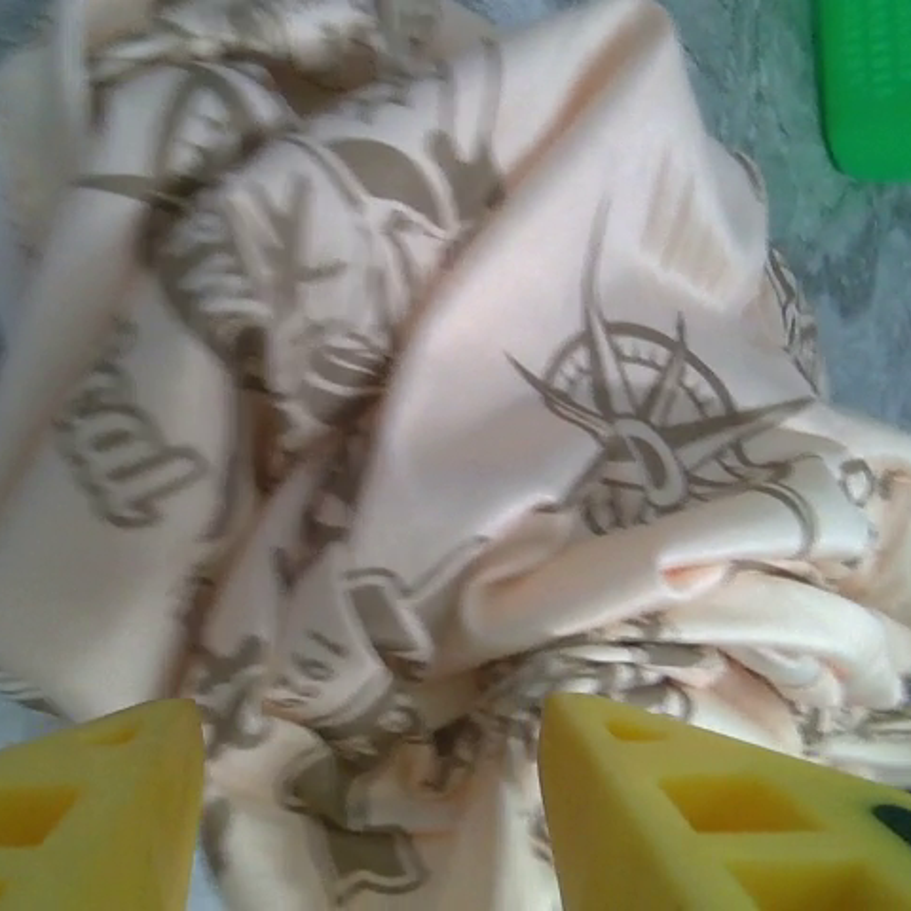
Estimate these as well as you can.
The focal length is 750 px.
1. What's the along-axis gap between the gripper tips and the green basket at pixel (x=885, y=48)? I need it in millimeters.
About 353 mm.
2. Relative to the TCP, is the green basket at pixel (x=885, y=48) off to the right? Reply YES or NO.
YES
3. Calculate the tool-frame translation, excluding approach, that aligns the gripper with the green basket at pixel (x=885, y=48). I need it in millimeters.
258 mm right and 97 mm up.
